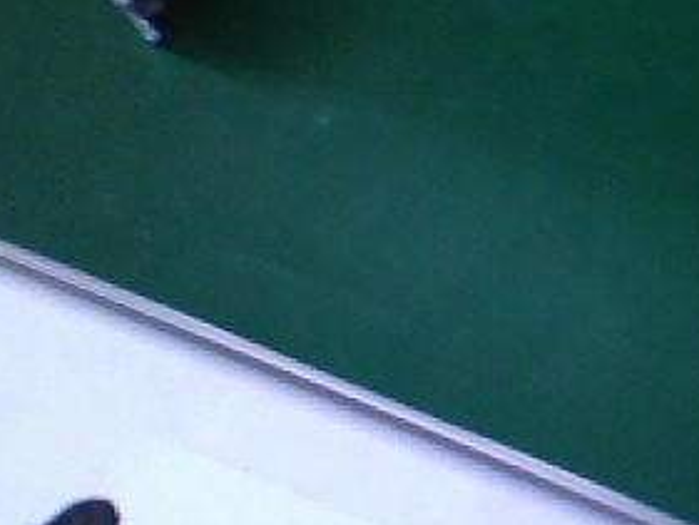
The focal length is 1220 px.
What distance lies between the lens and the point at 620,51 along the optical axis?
0.253 metres

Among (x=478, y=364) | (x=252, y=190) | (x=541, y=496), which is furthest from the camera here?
(x=541, y=496)

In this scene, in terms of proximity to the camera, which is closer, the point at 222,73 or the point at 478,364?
the point at 478,364

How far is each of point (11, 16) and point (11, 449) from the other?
0.116 meters

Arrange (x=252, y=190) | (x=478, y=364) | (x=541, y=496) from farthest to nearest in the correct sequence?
(x=541, y=496), (x=252, y=190), (x=478, y=364)

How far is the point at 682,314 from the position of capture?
0.774 ft

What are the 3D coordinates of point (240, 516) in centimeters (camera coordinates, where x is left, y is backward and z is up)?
(2.7, -31.6, -6.4)

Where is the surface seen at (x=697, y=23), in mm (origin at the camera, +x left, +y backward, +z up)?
(-73, -251, 50)

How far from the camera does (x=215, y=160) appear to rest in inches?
10.45

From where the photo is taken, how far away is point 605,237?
0.243 metres

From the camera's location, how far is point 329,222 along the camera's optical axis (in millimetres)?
256

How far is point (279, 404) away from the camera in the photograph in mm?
322

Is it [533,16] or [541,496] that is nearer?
[533,16]

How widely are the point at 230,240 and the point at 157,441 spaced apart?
8.8cm

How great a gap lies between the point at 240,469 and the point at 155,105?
100 mm

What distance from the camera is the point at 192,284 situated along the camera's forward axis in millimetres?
259

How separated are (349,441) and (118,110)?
102mm

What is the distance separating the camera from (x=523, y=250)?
0.246 meters

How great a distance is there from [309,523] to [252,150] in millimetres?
102

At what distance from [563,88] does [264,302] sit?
7.6 cm

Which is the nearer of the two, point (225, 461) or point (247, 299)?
point (247, 299)

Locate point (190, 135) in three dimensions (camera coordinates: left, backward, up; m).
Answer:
(0.034, -0.268, 0.027)

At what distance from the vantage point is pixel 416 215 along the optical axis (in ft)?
0.829
